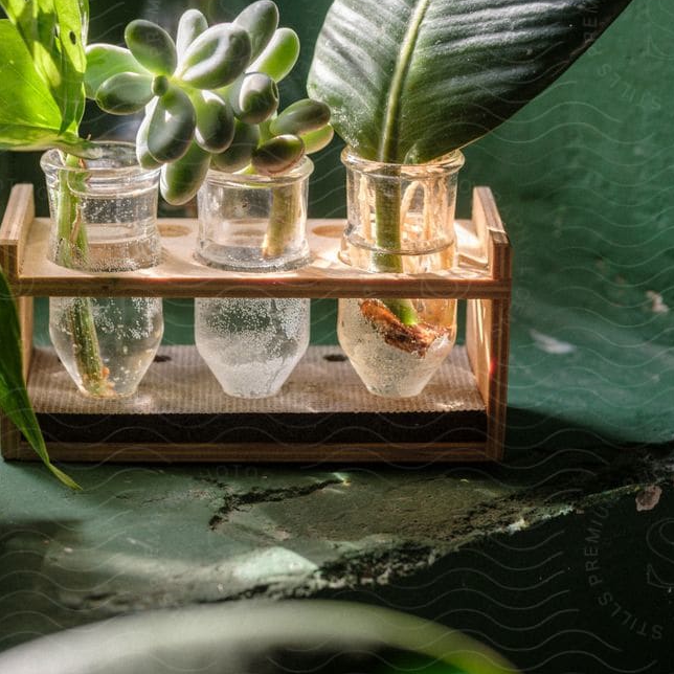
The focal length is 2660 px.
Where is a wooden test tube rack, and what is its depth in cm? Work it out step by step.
Pixel: (314, 383)
Edges: (24, 357), (506, 364)
Size in the image = sqrt((506 - 24)**2 + (364 - 357)**2) = 482 px
Actual size ~ 13.2 cm
Depth = focal length * actual size / size in the image = 2660 * 13.2 / 482 = 72.8 cm
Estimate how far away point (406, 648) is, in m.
0.656
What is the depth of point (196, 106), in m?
0.693
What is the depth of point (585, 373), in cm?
78.2
